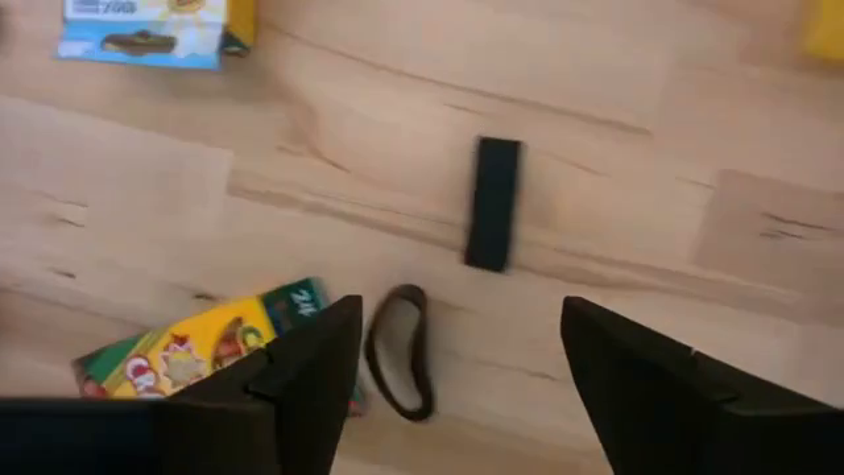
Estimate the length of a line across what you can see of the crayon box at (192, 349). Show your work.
True size ≈ 11.7 cm
Edge pixels: (80, 391), (325, 301)
Size in pixels = √((325 - 80)² + (391 - 301)²) = 261 px
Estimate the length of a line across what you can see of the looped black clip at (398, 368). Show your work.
True size ≈ 6.1 cm
Edge pixels: (393, 288), (402, 416)
Size in pixels = √((402 - 393)² + (416 - 288)²) = 128 px
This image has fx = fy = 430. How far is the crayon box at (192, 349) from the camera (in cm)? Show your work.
Distance from the camera = focal length × true size / size in pixels = 430 × 11.7 / 261 = 19.3 cm
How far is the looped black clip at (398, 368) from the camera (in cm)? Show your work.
Distance from the camera = focal length × true size / size in pixels = 430 × 6.1 / 128 = 20.5 cm
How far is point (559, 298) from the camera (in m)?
0.19
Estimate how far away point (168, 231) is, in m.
0.21
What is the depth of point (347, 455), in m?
0.21
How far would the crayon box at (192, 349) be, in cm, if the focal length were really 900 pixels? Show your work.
Distance from the camera = focal length × true size / size in pixels = 900 × 11.7 / 261 = 40.3 cm
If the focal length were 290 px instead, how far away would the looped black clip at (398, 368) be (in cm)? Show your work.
Distance from the camera = focal length × true size / size in pixels = 290 × 6.1 / 128 = 13.8 cm
